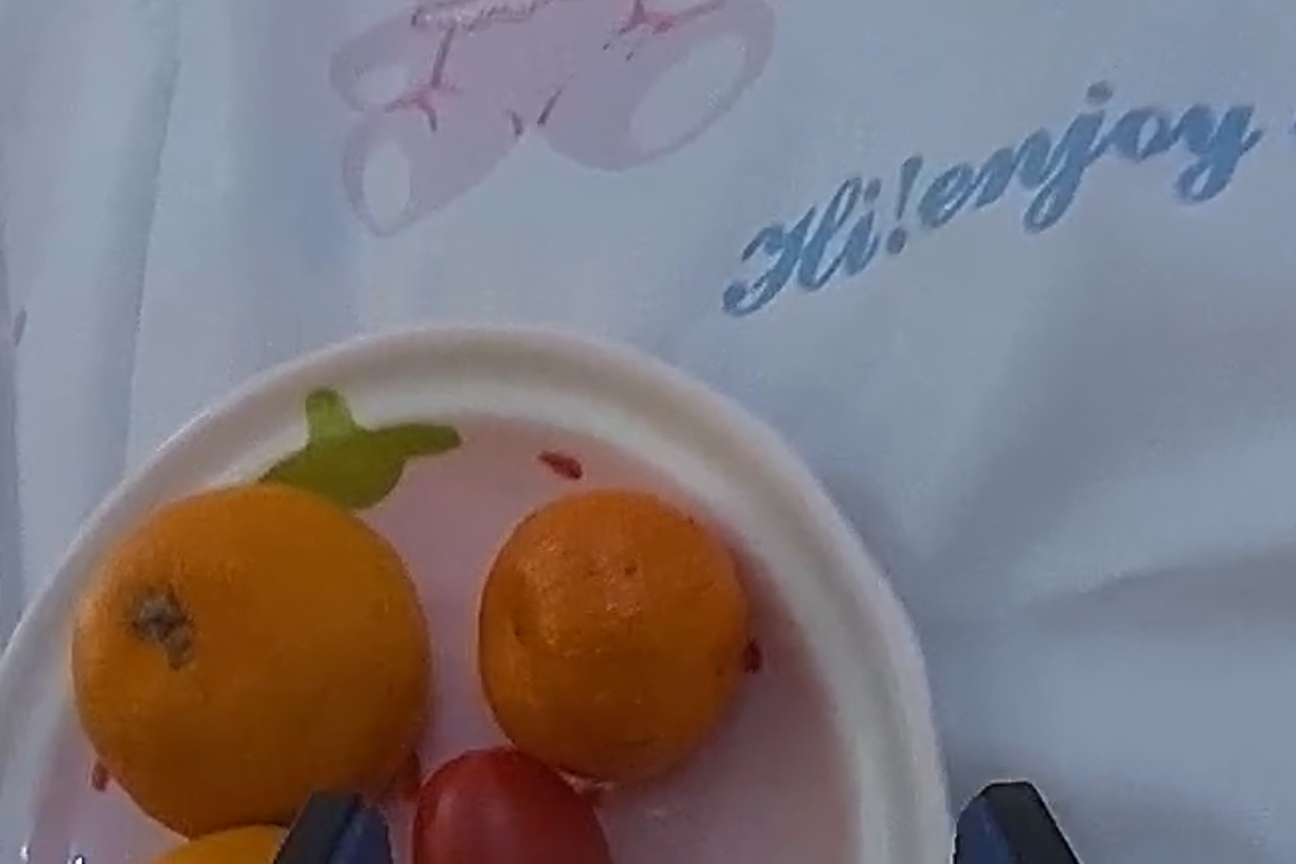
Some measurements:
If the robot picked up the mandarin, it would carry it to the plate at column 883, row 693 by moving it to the right in the frame.
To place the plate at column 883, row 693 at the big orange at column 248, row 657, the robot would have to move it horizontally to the left in the image.
